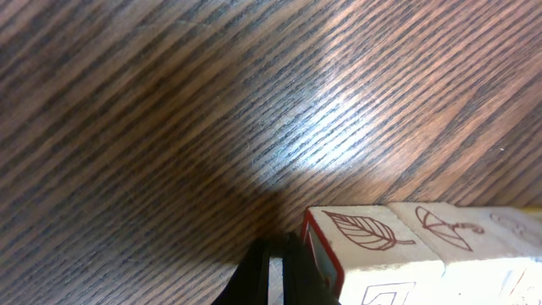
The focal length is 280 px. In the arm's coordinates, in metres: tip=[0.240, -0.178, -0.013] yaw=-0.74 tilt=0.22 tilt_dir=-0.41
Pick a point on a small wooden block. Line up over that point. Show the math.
Small wooden block: pixel (378, 267)
Spot straight below the gripper: (268, 248)
Gap right in the image: about 0.021 m
Gap up in the image: about 0.015 m (measured in the arm's xy plane; from this camera angle, the point appears below the landing spot)
Image right, in the arm's axes = (cos(yaw), sin(yaw)) = (cos(-0.74), sin(-0.74)) = (0.738, -0.674)
Image up, in the arm's axes = (-sin(yaw), cos(yaw)) = (0.674, 0.738)
Move = gap right * image right + gap up * image up = 0.021 * (0.738, -0.674) + 0.015 * (0.674, 0.738) = (0.026, -0.003) m
New position = tip + move = (0.240, -0.178) + (0.026, -0.003) = (0.266, -0.181) m
Length of the move = sqrt(0.026^2 + (-0.003)^2) = 0.026 m
Lined up before moving (within 0.02 m)? 0.026 >= 0.02, so no
